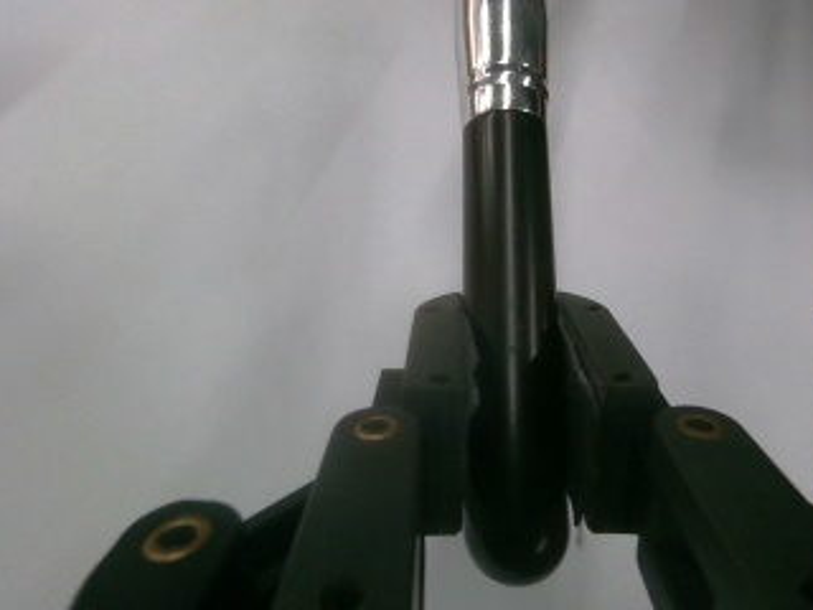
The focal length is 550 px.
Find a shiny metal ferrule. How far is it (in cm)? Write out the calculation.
Position in the image: (511, 82)
Opposite edges: (461, 61), (544, 61)
Apparent size = 544 − 461 = 83 px
Actual size ≈ 1.4 cm
Distance from the camera = focal length × actual size ÷ apparent size = 550 × 1.4 ÷ 83 = 9.3 cm
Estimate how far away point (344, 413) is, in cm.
14.8
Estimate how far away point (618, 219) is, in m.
0.20
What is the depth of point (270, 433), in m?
0.14
